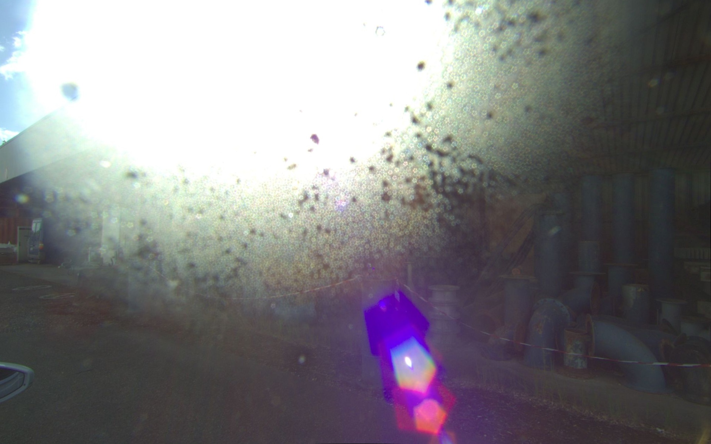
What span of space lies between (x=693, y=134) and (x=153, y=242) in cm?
1534

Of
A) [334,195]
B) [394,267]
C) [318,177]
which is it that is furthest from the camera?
[334,195]

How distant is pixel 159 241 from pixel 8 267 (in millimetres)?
13064

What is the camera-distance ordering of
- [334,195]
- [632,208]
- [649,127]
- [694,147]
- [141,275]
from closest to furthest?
[632,208] < [141,275] < [649,127] < [694,147] < [334,195]

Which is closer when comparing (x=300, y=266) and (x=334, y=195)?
(x=300, y=266)

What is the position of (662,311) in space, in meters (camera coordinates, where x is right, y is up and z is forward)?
(4.71, -1.22, 5.58)

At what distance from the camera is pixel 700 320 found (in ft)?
22.2

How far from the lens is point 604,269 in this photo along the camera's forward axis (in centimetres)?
601

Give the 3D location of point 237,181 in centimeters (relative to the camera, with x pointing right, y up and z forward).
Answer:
(-703, 273, 2158)

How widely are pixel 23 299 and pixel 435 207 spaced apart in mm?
16562

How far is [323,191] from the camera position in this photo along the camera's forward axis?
22.7 m

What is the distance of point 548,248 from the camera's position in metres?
5.83

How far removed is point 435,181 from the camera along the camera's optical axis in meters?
18.2

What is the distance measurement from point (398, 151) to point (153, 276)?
948 cm

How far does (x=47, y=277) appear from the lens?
490 inches

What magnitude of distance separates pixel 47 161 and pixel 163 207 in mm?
5264

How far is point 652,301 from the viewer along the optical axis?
516 centimetres

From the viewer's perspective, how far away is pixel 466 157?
14295 millimetres

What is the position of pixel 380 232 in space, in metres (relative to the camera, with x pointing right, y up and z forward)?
(1.22, -0.20, 18.15)

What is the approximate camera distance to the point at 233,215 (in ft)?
40.8

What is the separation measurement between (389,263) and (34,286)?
10.2 metres

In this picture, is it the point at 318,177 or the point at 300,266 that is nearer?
the point at 300,266

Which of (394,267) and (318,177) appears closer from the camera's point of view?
(394,267)
